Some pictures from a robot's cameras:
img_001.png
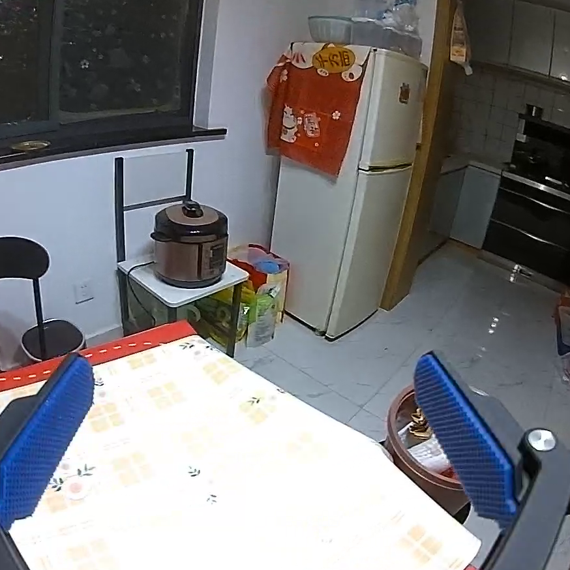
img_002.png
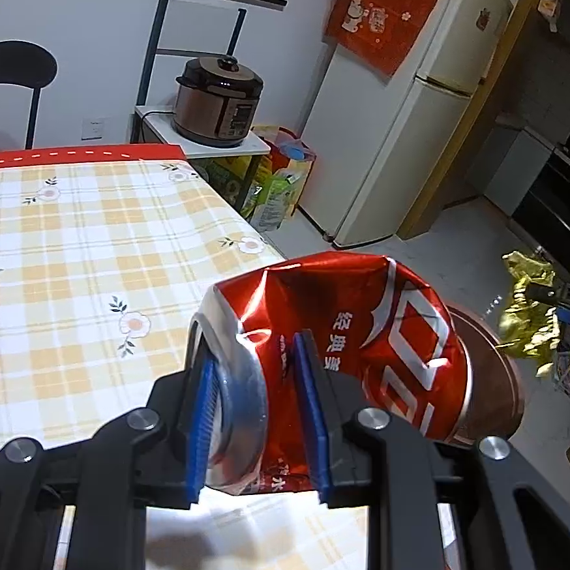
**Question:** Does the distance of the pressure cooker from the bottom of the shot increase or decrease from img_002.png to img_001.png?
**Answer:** decrease

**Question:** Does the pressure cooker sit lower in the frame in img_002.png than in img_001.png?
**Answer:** no

